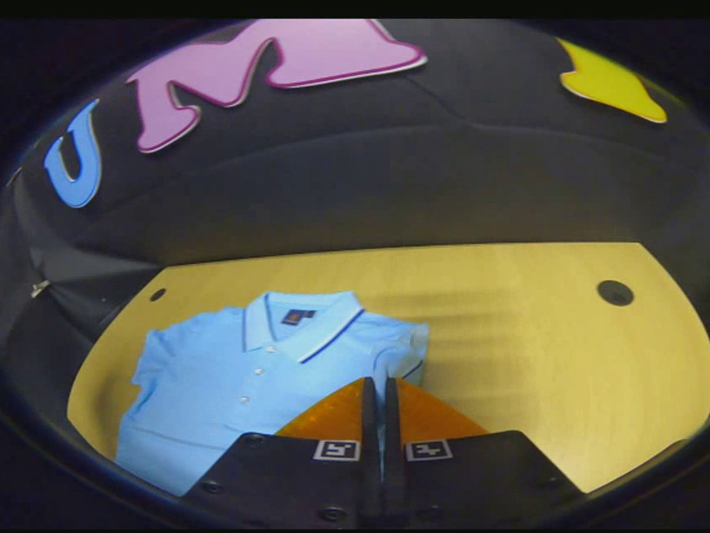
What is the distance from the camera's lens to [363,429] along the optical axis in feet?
0.262

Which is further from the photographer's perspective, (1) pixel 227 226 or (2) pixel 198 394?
(1) pixel 227 226

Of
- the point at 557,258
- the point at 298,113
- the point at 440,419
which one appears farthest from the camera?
the point at 557,258

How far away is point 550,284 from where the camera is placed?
0.275m

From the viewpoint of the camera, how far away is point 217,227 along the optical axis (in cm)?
40.5

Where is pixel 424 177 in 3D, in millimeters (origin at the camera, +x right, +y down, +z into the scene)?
(83, -128, 287)

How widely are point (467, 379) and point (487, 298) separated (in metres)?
0.128

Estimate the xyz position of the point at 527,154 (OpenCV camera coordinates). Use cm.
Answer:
(20.1, -16.3, 21.5)

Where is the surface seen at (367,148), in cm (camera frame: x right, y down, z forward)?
(1.0, -15.3, 25.5)

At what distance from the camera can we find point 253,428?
0.667 ft

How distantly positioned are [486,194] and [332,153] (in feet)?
0.682

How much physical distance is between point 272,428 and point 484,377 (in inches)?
9.09

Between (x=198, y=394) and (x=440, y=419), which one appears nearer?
(x=440, y=419)

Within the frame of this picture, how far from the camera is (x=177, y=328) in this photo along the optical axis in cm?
35.5

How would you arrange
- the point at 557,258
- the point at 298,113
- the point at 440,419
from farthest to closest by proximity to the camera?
the point at 557,258
the point at 298,113
the point at 440,419

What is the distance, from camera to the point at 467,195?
11.94 inches

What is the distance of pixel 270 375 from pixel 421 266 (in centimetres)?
27.3

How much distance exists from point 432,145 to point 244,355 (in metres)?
0.374

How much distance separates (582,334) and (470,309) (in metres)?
0.163

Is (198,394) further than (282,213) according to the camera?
No

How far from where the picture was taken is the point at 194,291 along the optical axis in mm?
462

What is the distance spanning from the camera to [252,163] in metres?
0.274

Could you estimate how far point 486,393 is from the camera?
185 mm
